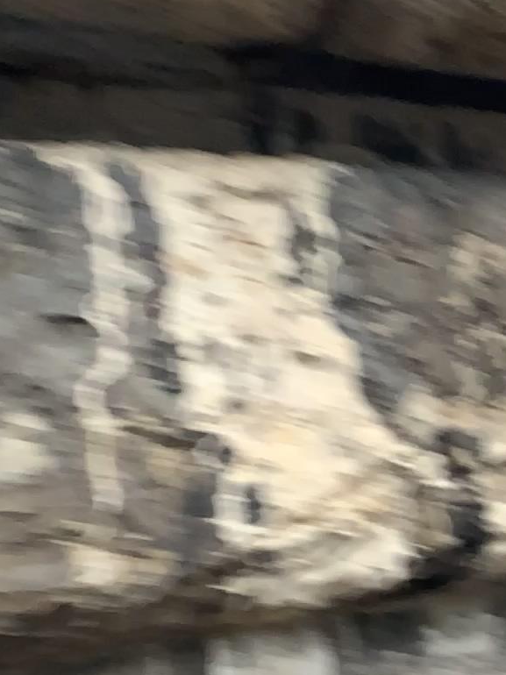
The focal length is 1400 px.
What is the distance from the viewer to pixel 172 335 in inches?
38.1

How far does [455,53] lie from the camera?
1.13 metres

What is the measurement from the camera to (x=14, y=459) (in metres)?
0.89

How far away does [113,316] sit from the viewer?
946 mm

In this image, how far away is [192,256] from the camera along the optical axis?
989mm

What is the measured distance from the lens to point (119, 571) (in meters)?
0.92

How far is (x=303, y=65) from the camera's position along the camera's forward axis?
1172 mm

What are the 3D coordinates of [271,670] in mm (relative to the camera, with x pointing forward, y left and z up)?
(1052, -14, -252)

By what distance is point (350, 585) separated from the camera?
1037mm

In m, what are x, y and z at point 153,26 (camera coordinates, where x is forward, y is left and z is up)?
(0.96, 0.07, 0.21)

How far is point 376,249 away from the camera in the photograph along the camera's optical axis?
108 centimetres
